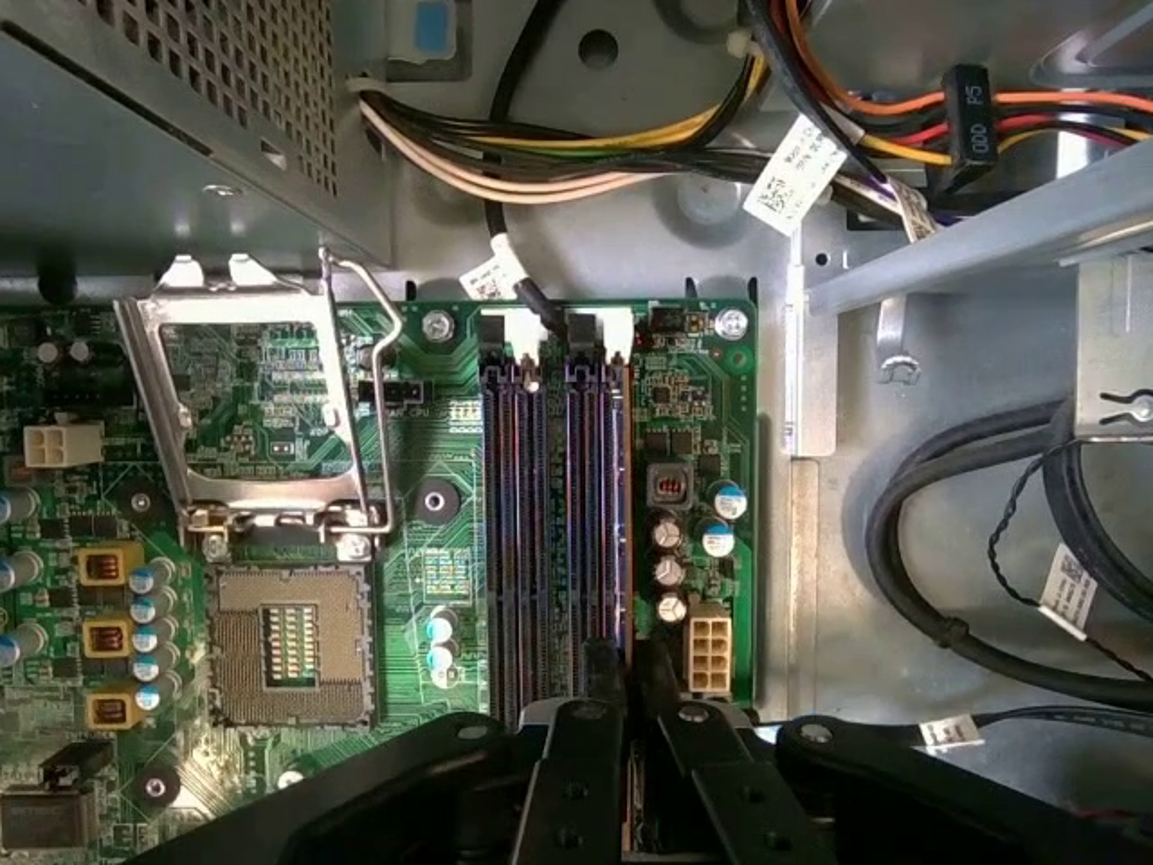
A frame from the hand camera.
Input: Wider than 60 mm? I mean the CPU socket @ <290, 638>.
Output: Nope
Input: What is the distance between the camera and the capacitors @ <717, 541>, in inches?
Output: ~6.7 in
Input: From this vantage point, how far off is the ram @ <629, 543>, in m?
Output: ~0.168 m
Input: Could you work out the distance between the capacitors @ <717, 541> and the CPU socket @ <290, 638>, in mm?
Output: ~111 mm
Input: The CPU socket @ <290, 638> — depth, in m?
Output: ~0.181 m
